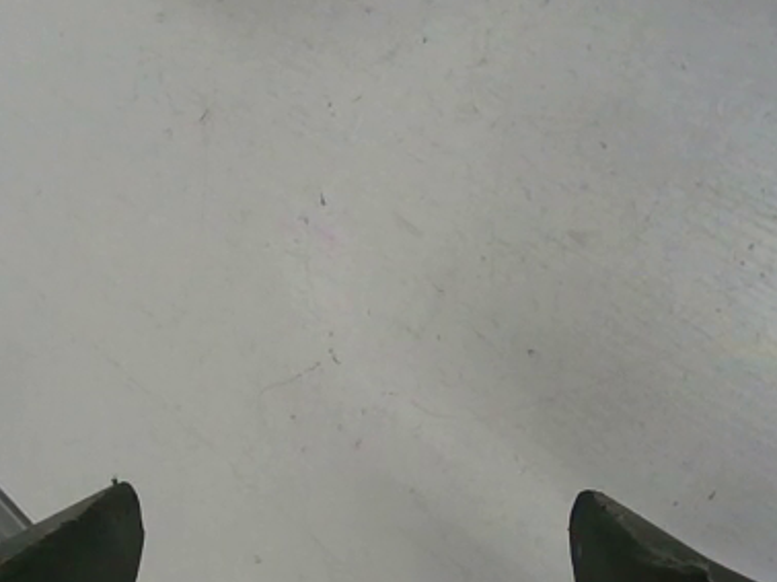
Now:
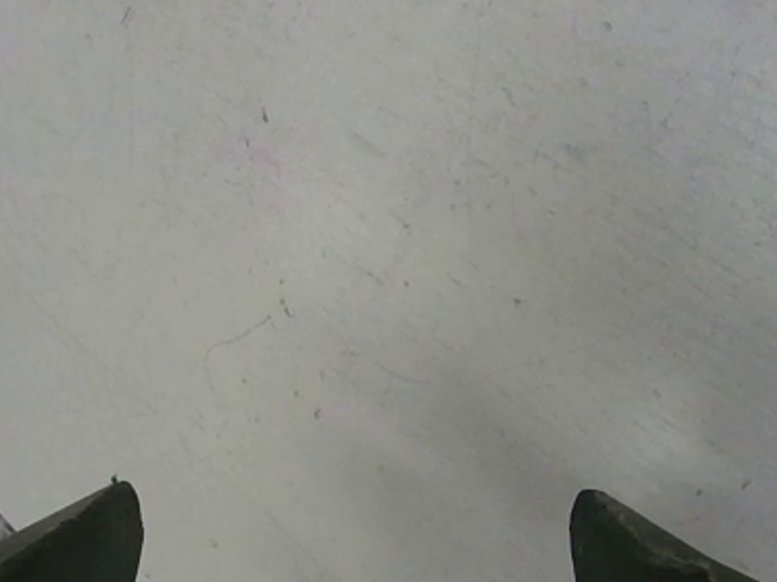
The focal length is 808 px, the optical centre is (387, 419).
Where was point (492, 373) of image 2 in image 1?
[509, 409]
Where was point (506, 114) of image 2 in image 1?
[524, 207]
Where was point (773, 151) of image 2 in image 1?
[729, 241]
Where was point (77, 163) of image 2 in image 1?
[150, 232]
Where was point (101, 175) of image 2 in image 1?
[172, 243]
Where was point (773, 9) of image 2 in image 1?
[727, 139]
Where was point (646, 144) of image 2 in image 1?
[633, 233]
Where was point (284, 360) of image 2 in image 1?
[330, 400]
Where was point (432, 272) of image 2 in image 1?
[461, 328]
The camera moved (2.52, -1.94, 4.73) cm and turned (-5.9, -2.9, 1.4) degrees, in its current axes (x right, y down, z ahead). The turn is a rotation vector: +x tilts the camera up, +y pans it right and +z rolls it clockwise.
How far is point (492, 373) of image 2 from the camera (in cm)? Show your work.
In image 1: (509, 409)
Lens distortion: small
Without the rotation = (509, 409) rotated by (5.9, 2.9, -1.4) degrees = (551, 321)
Shift in x = 551 - 492 = 59 px
Pixels from centre = 551 - 387 = 164 px
Depth = (focal length * move right - pixels from centre * move ahead) / shift = (808 * 2.52 - 164 * 4.73) / 59 = (2036.16 - 775.72) / 59 = 1260.44 / 59 = 21.4 cm
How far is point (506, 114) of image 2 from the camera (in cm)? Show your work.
In image 1: (524, 207)
Lens distortion: small
Without the rotation = (524, 207) rotated by (5.9, 2.9, -1.4) degrees = (565, 109)
Shift in x = 565 - 506 = 59 px
Pixels from centre = 565 - 387 = 178 px
Depth = (focal length * move right - pixels from centre * move ahead) / shift = (808 * 2.52 - 178 * 4.73) / 59 = (2036.16 - 841.94) / 59 = 1194.22 / 59 = 20.2 cm
